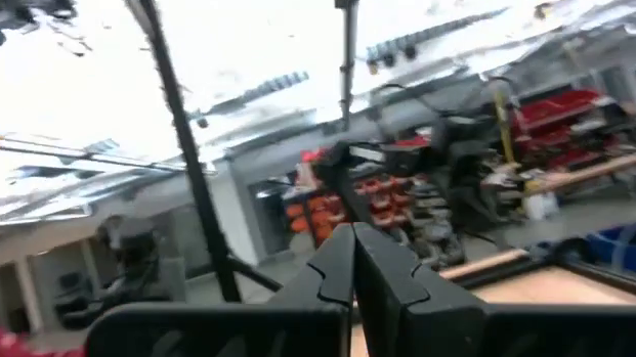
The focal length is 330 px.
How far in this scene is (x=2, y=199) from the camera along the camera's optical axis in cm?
438.3

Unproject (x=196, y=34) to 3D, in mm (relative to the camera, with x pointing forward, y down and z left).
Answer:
(3150, -1382, 1168)

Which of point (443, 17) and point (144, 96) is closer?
point (144, 96)

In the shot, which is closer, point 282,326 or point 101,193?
point 282,326

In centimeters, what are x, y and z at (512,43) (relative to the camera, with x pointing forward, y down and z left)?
(454.0, -187.1, -269.1)

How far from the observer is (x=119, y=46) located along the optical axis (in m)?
2.789

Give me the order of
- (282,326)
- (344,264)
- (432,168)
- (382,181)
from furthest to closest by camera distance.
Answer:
(382,181) > (432,168) > (344,264) > (282,326)

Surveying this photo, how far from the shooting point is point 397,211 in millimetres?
2382

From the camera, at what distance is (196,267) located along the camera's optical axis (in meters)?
4.763

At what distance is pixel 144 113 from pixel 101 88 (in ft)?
1.980

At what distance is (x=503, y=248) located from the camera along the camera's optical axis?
2.592m

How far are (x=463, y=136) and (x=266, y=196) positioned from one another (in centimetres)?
458.0

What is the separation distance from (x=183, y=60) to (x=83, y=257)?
3.325 meters

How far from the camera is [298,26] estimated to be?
3.445 meters

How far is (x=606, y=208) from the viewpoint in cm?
346.6

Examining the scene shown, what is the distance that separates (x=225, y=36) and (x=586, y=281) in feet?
11.244

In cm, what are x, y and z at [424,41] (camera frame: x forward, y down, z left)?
(429.0, -178.7, -138.5)

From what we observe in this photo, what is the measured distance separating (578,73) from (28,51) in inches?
233.82

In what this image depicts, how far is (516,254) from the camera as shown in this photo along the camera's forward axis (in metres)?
0.827

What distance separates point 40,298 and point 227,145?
3.363 meters

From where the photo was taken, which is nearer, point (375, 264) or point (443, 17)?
point (375, 264)

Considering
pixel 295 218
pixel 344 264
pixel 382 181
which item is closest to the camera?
pixel 344 264

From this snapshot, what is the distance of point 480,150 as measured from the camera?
1.691 ft
